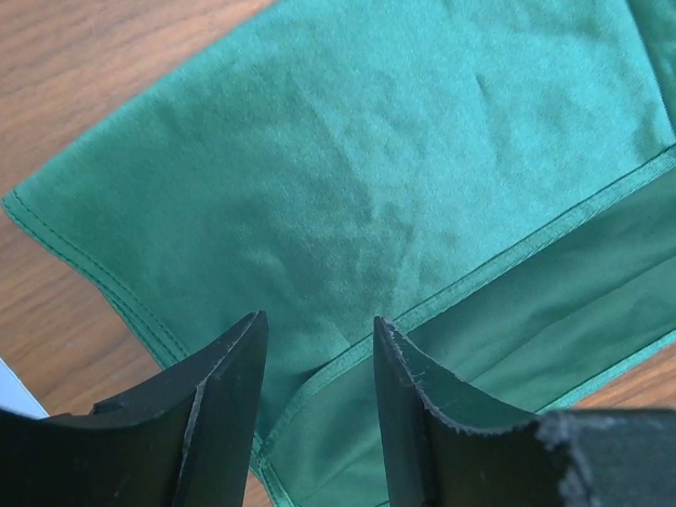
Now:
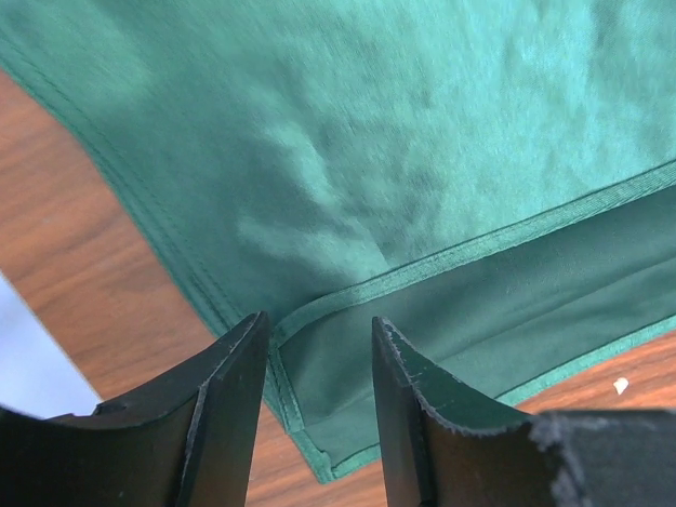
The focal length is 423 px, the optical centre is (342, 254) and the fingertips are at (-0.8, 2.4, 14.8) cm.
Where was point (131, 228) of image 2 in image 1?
[139, 343]
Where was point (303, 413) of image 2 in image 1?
[293, 498]
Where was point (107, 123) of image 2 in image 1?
[111, 264]
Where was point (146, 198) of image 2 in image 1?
[149, 318]
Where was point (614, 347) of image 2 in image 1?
[566, 400]
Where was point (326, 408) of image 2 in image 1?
[313, 485]
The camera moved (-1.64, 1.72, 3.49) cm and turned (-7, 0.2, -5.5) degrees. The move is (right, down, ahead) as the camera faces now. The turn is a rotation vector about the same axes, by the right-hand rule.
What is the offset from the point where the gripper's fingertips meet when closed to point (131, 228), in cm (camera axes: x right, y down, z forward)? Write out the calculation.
Same point in image 1: (139, 343)
Lens distortion: small
Corrected for the turn = (139, 343) rotated by (7, -0.2, 5.5) degrees = (135, 271)
Parallax in y = 271 − 228 = 43 px
Pixels from centre = 271 − 254 = 17 px
Depth = (focal length × move down − pixels from centre × move ahead) / parallax = (423 × 1.72 − 17 × 3.49) / 43 = (727.56 − 59.33) / 43 = 668.23 / 43 = 15.5 cm
Right of the camera = (x − centre x) × depth / focal length = (131 − 342) × 15.5 / 423 = -7.7 cm
Down from the camera = (y − centre y) × depth / focal length = (228 − 254) × 15.5 / 423 = -1.0 cm
From the fingertips = (right, down, depth) − fingertips = (-7.7, -1.0, 15.5) − (-0.8, 2.4, 14.8) = (-6.9, -3.4, 0.7) cm
Between the fingers? no
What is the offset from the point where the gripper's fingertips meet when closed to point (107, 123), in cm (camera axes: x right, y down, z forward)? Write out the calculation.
Same point in image 1: (111, 264)
Lens distortion: small
Corrected for the turn = (111, 264) rotated by (7, -0.2, 5.5) degrees = (110, 190)
Parallax in y = 190 − 123 = 67 px
Pixels from centre = 190 − 254 = -64 px
Depth = (focal length × move down − pixels from centre × move ahead) / parallax = (423 × 1.72 − (-64) × 3.49) / 67 = (727.56 − (-223.36)) / 67 = 950.92 / 67 = 14.2 cm
Right of the camera = (x − centre x) × depth / focal length = (107 − 342) × 14.2 / 423 = -7.9 cm
Down from the camera = (y − centre y) × depth / focal length = (123 − 254) × 14.2 / 423 = -4.4 cm
From the fingertips = (right, down, depth) − fingertips = (-7.9, -4.4, 14.2) − (-0.8, 2.4, 14.8) = (-7.1, -6.8, -0.6) cm
Between the fingers? no
